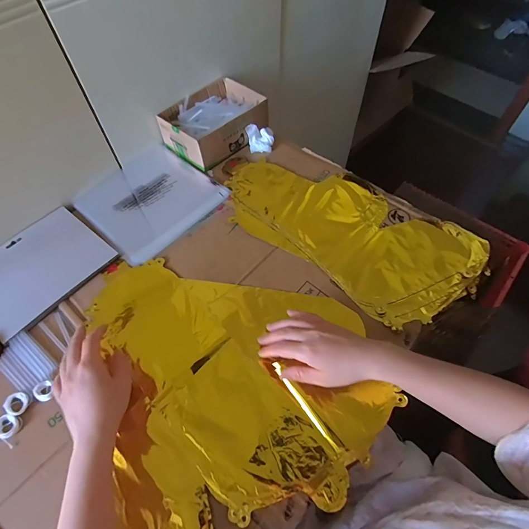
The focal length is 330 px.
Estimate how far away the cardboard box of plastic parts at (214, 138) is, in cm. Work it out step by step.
Edges: (171, 150), (260, 94)
Real span ~ 20.8 cm
Apparent span = sqrt((260 - 171)**2 + (150 - 94)**2) = 105 px
Depth = focal length * real span / apparent span = 330 * 20.8 / 105 = 65.4 cm
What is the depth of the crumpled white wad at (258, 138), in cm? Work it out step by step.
Edges: (253, 124), (253, 153)
Real span ~ 5.8 cm
Apparent span = 153 - 124 = 29 px
Depth = focal length * real span / apparent span = 330 * 5.8 / 29 = 66.0 cm
